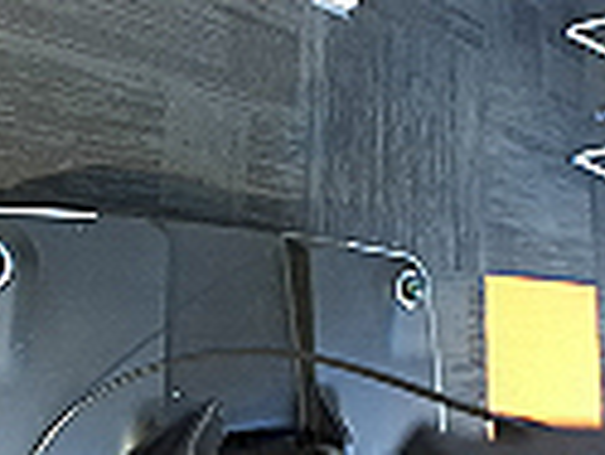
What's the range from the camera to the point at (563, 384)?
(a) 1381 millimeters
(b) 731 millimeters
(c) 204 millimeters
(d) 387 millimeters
a
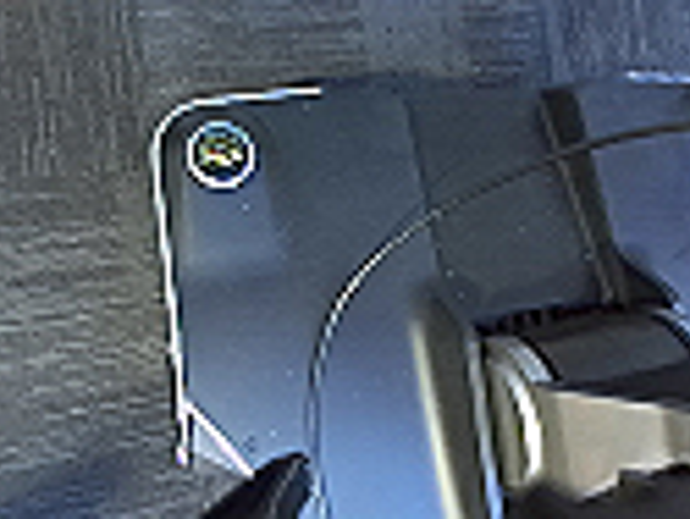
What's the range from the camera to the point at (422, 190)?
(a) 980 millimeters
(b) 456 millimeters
b
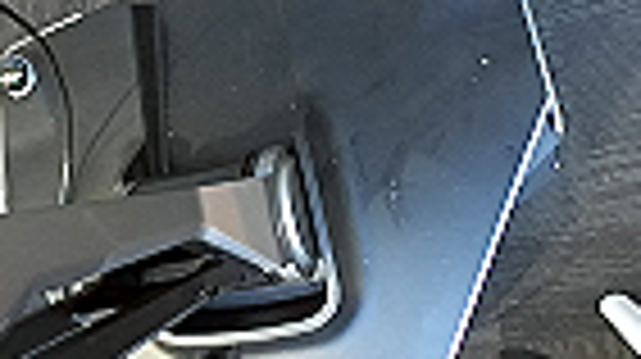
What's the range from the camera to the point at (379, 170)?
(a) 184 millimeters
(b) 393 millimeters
b
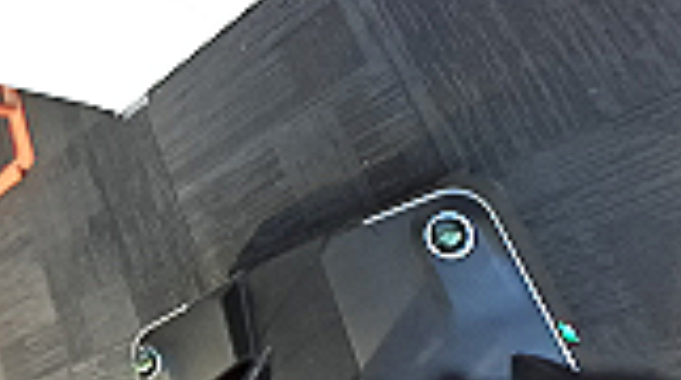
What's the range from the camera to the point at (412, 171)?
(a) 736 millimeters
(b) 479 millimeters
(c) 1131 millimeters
a
